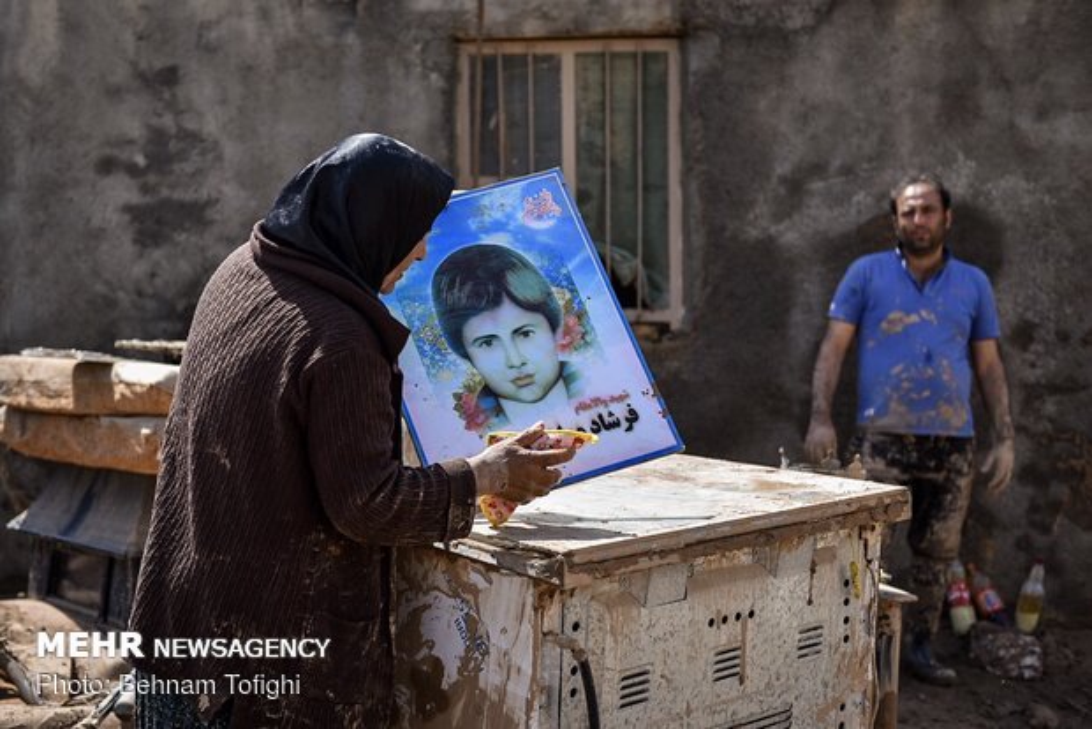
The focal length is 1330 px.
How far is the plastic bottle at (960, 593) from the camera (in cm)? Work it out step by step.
Edge pixels: (952, 564), (969, 631)
Real size ≈ 30.4 cm
Size in the image = √((969 - 952)² + (631 - 564)²) = 69 px
Depth = focal length · real size / size in the image = 1330 · 30.4 / 69 = 586.0 cm
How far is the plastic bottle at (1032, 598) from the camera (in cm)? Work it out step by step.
Edge pixels: (1037, 562), (1025, 633)
Real size ≈ 31.8 cm
Size in the image = √((1037 - 1025)² + (633 - 562)²) = 72 px
Depth = focal length · real size / size in the image = 1330 · 31.8 / 72 = 587.4 cm
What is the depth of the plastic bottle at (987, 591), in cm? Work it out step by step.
Edge pixels: (968, 564), (1001, 624)
Real size ≈ 30.5 cm
Size in the image = √((1001 - 968)² + (624 - 564)²) = 68 px
Depth = focal length · real size / size in the image = 1330 · 30.5 / 68 = 596.5 cm
